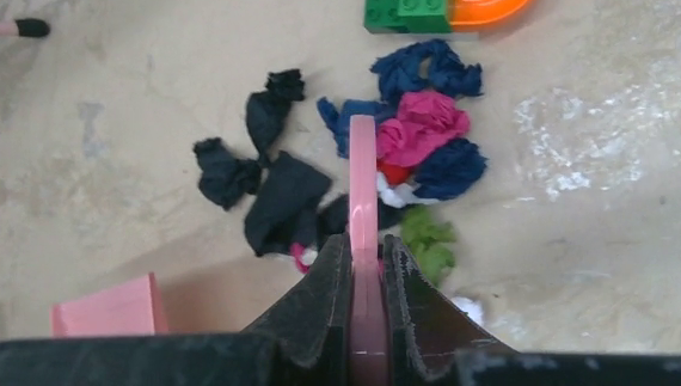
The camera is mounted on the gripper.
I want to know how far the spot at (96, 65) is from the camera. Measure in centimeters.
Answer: Somewhere near 51.9 cm.
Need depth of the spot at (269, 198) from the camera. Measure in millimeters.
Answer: I'd say 430 mm.
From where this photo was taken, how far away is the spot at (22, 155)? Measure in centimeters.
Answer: It's about 55.0 cm away.
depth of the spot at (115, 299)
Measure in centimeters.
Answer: Its depth is about 40.6 cm.
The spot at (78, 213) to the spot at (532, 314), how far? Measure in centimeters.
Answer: It comes to 42.6 cm.
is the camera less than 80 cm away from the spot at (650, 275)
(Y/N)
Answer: Y
